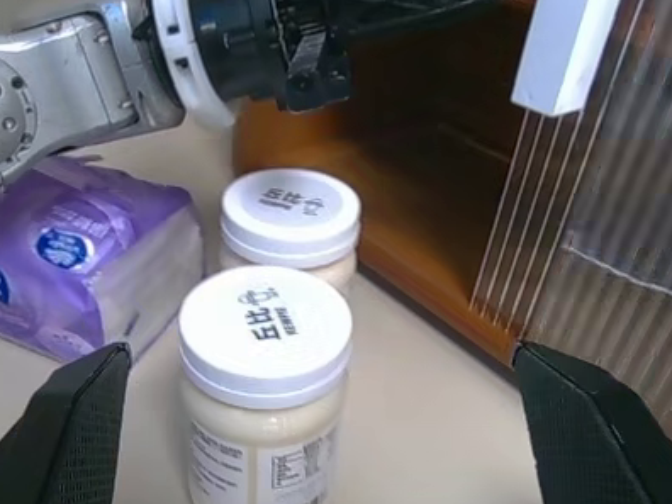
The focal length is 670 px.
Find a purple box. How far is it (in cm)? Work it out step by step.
Location: (56, 253)
Edge pixels: (24, 344), (76, 161)
Apparent size = √((76 − 24)² + (344 − 161)²) = 190 px
Actual size ≈ 9.2 cm
Distance = focal length × actual size / apparent size = 670 × 9.2 / 190 = 32.4 cm
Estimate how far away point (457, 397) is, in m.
0.321
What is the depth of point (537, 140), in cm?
26.8
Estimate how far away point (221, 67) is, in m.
0.230
